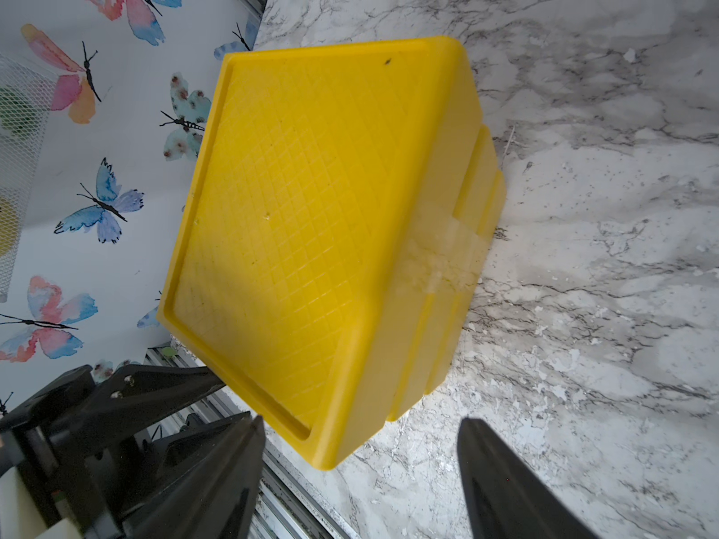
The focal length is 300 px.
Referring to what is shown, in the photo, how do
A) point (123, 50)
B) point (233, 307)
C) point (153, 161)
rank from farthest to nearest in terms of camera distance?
point (153, 161), point (123, 50), point (233, 307)

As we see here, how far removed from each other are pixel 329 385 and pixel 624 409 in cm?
27.5

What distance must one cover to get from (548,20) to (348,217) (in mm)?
348

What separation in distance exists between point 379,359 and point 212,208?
0.157m

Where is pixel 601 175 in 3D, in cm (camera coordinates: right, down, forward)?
(22.8, -8.3, 29.0)

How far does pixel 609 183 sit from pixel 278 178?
301 millimetres

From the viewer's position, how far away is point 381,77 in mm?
154

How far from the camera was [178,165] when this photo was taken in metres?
0.601

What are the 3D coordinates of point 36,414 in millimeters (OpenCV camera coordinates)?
(-160, 67, 145)

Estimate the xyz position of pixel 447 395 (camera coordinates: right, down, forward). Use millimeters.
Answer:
(97, 131, 339)

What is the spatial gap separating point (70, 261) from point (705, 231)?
2.721 feet

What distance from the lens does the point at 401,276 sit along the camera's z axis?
0.156 metres

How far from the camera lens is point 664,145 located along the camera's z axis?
0.269m

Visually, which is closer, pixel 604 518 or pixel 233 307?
pixel 233 307

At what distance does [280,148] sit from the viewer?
0.188 metres

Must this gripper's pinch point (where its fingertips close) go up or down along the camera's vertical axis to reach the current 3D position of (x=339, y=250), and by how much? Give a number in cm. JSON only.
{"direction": "up", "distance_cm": 5.9}

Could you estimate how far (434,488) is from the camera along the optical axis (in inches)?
13.25

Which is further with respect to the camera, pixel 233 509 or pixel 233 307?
pixel 233 307

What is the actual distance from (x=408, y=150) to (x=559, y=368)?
263mm

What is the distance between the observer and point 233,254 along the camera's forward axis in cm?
20.3

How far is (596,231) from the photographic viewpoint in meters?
0.287

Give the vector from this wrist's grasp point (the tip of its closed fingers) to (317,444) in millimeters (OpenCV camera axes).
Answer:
(-19, 32, 56)

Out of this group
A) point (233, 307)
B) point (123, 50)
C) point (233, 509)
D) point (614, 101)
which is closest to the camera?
point (233, 509)

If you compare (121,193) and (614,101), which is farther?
(121,193)

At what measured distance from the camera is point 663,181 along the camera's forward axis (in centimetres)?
26.7

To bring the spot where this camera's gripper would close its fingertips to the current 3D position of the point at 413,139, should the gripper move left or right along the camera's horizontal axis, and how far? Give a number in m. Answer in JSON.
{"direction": "right", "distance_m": 0.027}

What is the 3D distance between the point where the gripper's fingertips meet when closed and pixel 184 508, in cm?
4.8
